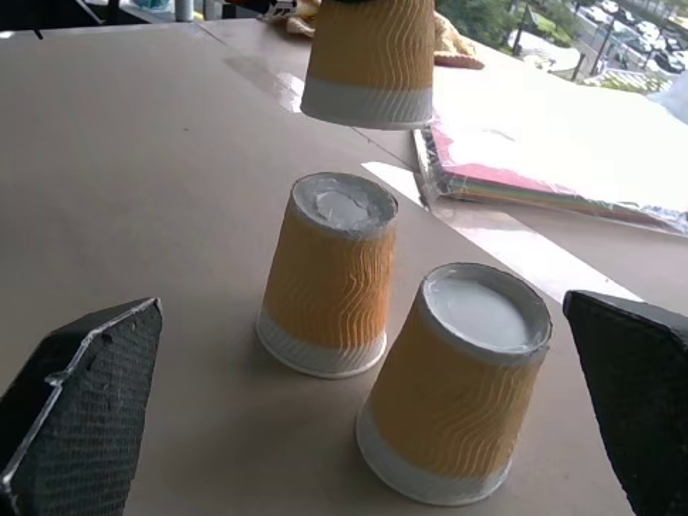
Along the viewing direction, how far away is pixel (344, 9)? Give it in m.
I'd say 0.262 m.
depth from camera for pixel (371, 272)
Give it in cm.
About 25.4 cm.
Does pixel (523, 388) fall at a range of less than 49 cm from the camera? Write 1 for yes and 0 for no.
1
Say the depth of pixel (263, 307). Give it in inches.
Depth: 11.1 in.
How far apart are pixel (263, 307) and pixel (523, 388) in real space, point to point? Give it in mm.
Somewhere around 130 mm.
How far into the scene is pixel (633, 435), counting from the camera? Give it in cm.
Roughly 8.3 cm from the viewpoint.
